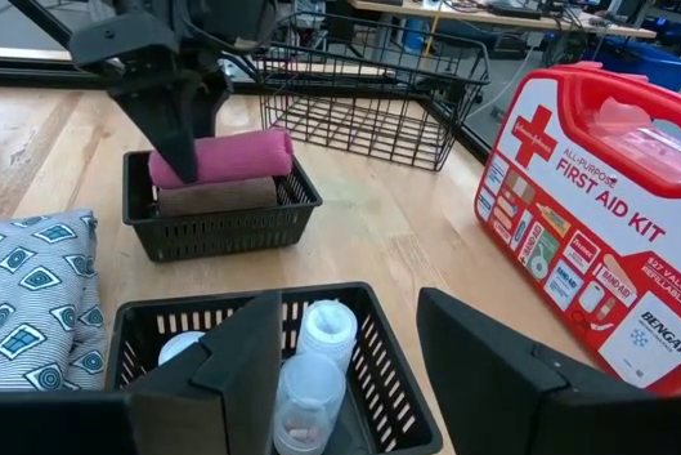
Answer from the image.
[request] Is the brown roll seen at (218, 197) less than 20 cm from where the fingers end? Write 1 for yes and 0 for no.
[reply] 0
